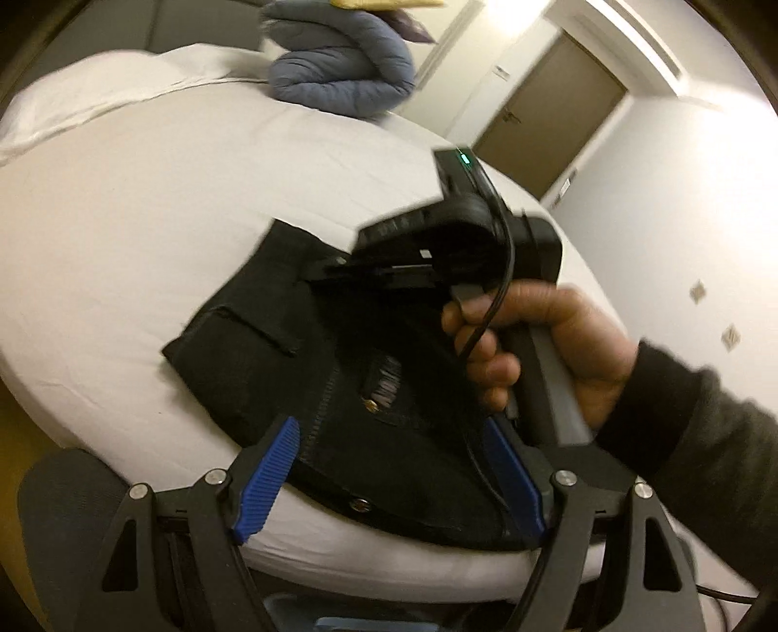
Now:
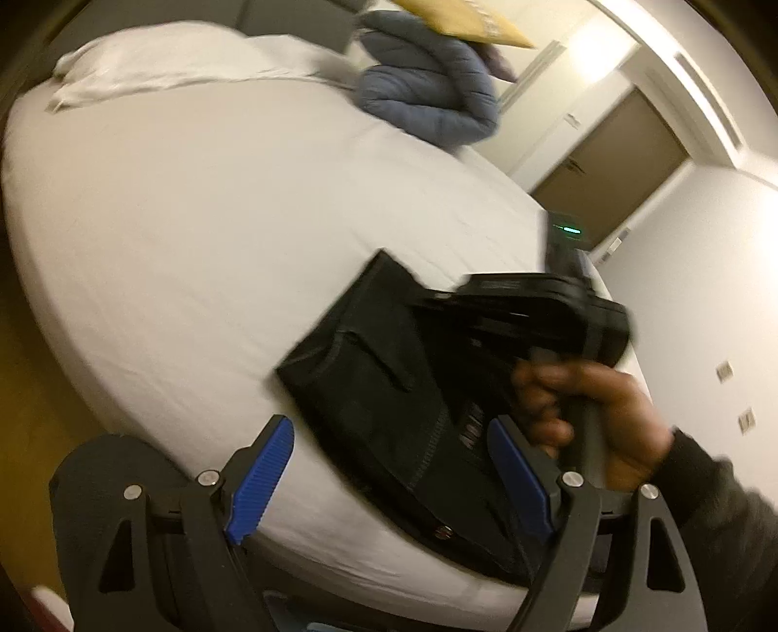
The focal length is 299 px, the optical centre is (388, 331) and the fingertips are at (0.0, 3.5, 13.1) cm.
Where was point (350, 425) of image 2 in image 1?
[225, 399]
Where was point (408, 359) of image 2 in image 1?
[296, 323]
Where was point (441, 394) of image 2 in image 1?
[334, 351]
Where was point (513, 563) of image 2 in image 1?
[460, 531]
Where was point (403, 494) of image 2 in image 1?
[298, 465]
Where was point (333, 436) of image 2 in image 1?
[217, 413]
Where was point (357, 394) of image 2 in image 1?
[230, 367]
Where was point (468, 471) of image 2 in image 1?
[382, 432]
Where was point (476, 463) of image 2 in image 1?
[398, 422]
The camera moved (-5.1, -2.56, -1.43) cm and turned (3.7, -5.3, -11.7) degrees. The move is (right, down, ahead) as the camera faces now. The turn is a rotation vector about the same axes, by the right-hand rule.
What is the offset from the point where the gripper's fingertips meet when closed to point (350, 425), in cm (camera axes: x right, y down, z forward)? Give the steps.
Match in image 1: (225, 399)
Lens distortion: too large to triangulate
Estimated depth ≈ 15.8 cm
Right of the camera ≈ -2.1 cm
Down from the camera ≈ 5.2 cm
From the fingertips = (right, down, depth) - fingertips = (-2.1, 5.2, 15.8) - (0.0, 3.5, 13.1) = (-2.1, 1.7, 2.7) cm
Between the fingers? no
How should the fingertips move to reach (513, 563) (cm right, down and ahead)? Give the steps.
Match in image 1: (460, 531)
Lens distortion: too large to triangulate
Estimated depth ≈ 14.9 cm
Right of the camera ≈ 8.8 cm
Down from the camera ≈ 16.3 cm
From the fingertips = (right, down, depth) - fingertips = (8.8, 16.3, 14.9) - (0.0, 3.5, 13.1) = (8.8, 12.8, 1.8) cm
Between the fingers? no
